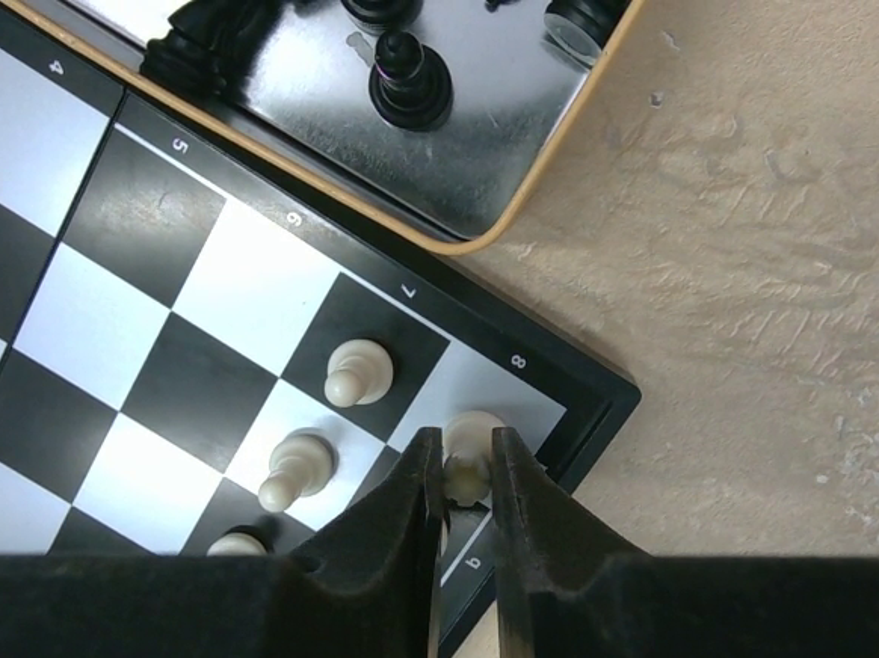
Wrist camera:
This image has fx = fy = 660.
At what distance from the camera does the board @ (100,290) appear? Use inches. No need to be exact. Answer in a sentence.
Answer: Looking through the camera, the board @ (100,290) is about 6 inches away.
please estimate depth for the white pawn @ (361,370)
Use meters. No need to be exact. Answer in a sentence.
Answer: The camera is separated from the white pawn @ (361,370) by 0.16 meters.
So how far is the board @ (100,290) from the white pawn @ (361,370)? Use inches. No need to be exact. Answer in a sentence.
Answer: The straight-line distance between the board @ (100,290) and the white pawn @ (361,370) is 3 inches.
